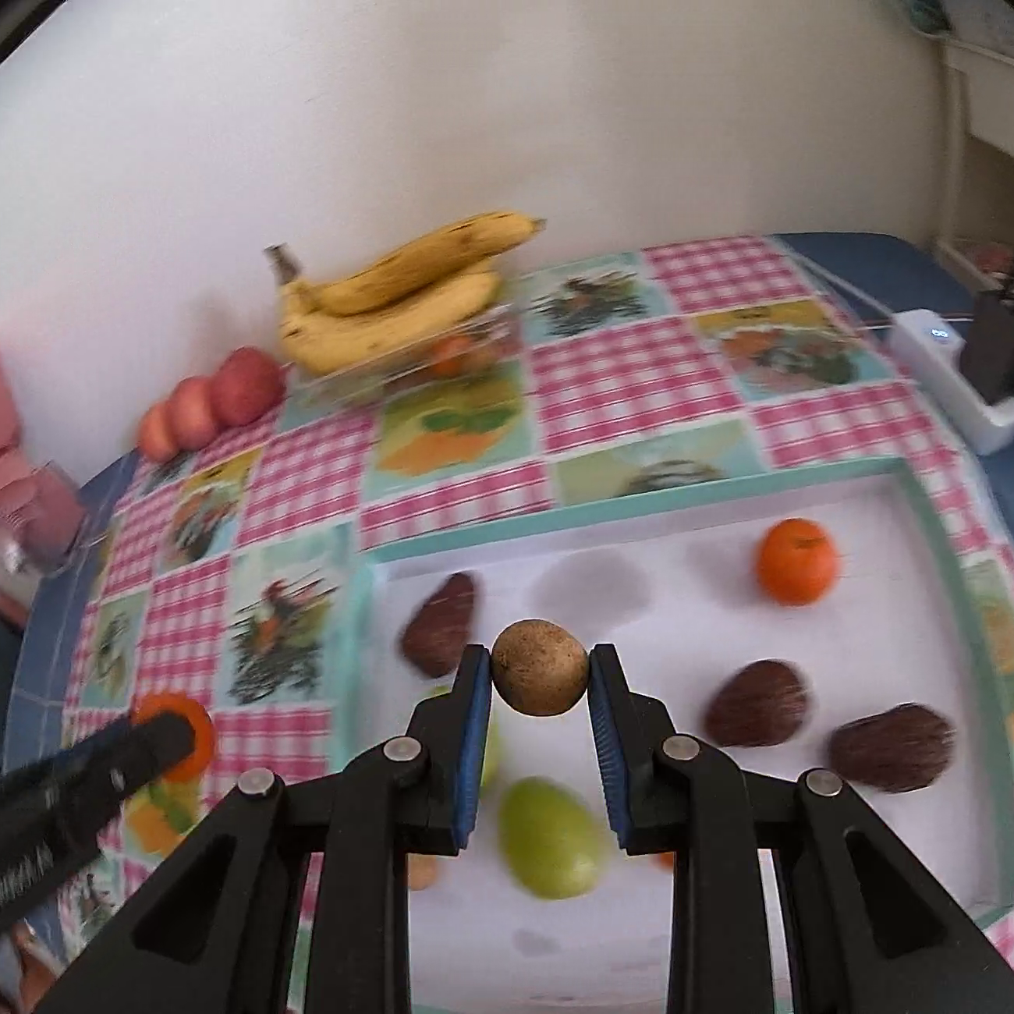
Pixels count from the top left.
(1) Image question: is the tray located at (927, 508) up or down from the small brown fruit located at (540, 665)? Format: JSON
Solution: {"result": "up"}
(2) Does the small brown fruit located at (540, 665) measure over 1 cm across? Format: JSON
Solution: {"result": true}
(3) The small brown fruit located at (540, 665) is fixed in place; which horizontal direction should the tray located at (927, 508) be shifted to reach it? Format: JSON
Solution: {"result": "left"}
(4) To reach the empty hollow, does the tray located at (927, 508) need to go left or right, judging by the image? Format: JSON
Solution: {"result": "left"}
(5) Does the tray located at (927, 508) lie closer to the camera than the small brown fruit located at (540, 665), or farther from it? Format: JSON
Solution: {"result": "farther"}
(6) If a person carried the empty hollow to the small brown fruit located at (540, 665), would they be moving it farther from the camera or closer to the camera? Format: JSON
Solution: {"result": "closer"}
